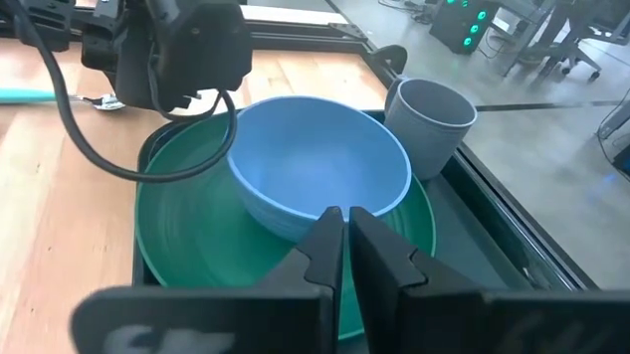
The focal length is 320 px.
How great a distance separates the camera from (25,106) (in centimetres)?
33.8

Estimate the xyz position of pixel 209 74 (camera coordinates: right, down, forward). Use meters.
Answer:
(-0.074, -0.072, 0.225)

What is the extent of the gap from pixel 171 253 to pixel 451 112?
312mm

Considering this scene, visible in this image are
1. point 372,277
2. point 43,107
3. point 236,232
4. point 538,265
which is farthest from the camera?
point 43,107

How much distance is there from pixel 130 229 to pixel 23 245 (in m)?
0.07

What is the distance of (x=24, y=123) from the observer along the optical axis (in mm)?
321

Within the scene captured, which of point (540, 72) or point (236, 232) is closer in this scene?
point (236, 232)

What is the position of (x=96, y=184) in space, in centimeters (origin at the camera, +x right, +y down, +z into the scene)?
(-19.8, 0.7, 29.0)

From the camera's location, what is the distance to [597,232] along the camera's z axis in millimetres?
1673

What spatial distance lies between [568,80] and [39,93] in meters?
3.95

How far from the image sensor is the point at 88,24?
0.874 feet

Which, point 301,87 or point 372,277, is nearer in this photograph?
point 372,277

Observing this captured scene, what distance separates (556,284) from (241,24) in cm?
34.5

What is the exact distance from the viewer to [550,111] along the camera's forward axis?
253.4 cm

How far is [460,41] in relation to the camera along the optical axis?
296.8 cm

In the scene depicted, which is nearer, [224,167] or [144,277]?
[144,277]

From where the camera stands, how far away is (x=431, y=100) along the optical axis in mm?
368

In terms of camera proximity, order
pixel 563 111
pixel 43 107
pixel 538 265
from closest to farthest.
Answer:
pixel 538 265 < pixel 43 107 < pixel 563 111

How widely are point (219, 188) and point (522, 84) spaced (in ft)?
10.63

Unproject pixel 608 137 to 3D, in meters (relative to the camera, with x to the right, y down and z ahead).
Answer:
(2.137, -0.286, 2.342)

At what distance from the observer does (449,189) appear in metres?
0.38

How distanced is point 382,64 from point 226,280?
45.0 centimetres

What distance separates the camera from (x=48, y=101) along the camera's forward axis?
1.145ft
